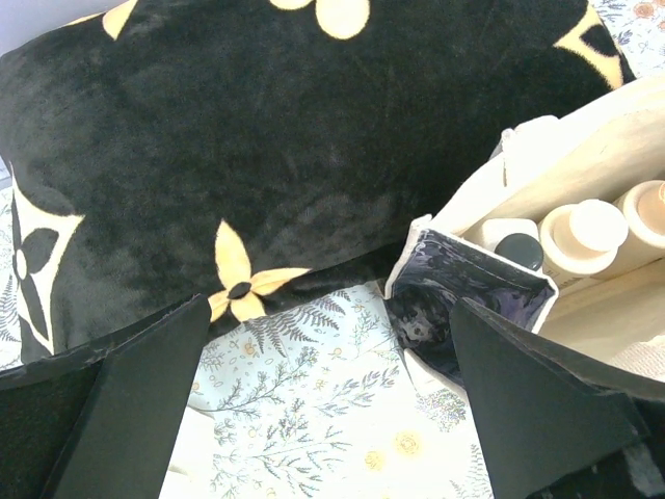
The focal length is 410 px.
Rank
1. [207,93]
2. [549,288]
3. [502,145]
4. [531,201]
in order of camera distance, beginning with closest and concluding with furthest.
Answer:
[549,288] → [502,145] → [207,93] → [531,201]

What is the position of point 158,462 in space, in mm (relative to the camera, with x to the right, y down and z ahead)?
(-49, 58, 112)

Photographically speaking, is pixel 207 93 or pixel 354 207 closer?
pixel 207 93

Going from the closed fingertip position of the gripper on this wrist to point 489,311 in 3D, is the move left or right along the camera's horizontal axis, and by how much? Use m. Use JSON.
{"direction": "right", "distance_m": 0.052}

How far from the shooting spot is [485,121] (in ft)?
1.085

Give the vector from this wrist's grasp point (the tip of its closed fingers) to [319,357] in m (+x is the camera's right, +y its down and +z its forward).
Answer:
(-0.015, 0.103, 0.332)

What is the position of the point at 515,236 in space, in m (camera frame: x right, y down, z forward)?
(0.144, -0.015, 0.321)

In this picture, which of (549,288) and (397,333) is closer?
(549,288)

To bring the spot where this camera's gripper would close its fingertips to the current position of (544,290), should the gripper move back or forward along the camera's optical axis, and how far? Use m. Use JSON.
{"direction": "forward", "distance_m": 0.053}

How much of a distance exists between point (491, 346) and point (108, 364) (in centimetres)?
9.6

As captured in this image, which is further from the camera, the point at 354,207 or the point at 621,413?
the point at 354,207

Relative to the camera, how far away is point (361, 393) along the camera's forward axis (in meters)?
0.465

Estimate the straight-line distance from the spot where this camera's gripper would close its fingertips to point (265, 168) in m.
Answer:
0.198

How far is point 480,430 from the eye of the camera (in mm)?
120

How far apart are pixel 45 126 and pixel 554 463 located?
394 millimetres

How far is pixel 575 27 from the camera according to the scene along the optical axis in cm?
33.1

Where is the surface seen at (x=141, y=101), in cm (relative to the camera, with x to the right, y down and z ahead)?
(-15.0, -11.9, 31.0)

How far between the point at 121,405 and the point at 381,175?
0.911 ft

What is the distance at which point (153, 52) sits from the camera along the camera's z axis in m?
0.318

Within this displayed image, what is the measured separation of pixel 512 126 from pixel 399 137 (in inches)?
3.90

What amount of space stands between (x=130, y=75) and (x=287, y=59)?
0.125 metres

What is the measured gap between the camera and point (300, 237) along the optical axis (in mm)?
359

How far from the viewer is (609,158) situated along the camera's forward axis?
0.329 metres

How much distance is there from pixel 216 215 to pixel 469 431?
0.352 metres

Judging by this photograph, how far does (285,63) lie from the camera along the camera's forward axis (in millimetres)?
308

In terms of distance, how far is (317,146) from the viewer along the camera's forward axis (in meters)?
0.318

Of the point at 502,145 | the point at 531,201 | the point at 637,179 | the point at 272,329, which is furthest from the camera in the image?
the point at 272,329
